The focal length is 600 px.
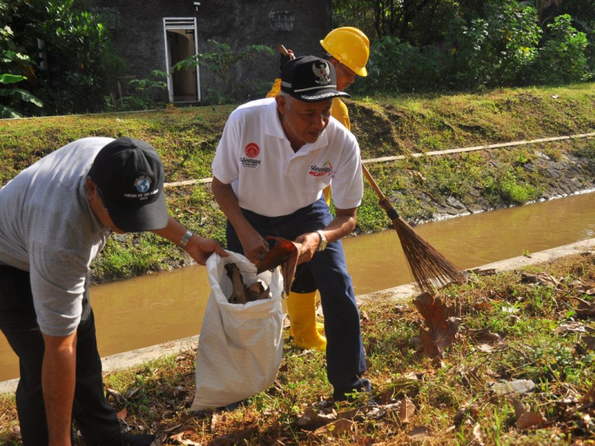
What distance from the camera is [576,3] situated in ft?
53.4

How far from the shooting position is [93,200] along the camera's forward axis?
6.86ft

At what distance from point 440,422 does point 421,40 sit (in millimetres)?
13323

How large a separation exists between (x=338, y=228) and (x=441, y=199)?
577 centimetres

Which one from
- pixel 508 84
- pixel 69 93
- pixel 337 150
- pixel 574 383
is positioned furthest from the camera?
pixel 508 84

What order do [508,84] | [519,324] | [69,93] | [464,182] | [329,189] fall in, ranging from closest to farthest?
[519,324] < [329,189] < [464,182] < [69,93] < [508,84]

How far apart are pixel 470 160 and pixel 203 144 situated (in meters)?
4.18

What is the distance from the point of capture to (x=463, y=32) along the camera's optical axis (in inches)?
495

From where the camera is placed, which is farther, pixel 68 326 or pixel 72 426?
pixel 72 426

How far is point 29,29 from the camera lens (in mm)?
10406

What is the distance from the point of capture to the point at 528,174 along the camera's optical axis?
9629mm

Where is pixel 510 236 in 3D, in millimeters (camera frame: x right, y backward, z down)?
(2689, -7553, 165)

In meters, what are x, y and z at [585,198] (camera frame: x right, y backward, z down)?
(4.59, -9.55, -0.40)

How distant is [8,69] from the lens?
9.73 m

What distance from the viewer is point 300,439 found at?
9.07 ft

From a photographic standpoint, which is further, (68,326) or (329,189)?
(329,189)

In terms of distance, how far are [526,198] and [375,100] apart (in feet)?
9.75

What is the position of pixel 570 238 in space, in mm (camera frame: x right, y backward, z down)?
(3404, -7459, 198)

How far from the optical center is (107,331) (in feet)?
16.4

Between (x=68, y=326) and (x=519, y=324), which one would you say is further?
(x=519, y=324)

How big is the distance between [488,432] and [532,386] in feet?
1.48

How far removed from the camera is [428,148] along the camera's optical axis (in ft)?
30.7

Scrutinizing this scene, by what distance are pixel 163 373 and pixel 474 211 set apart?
6.19m
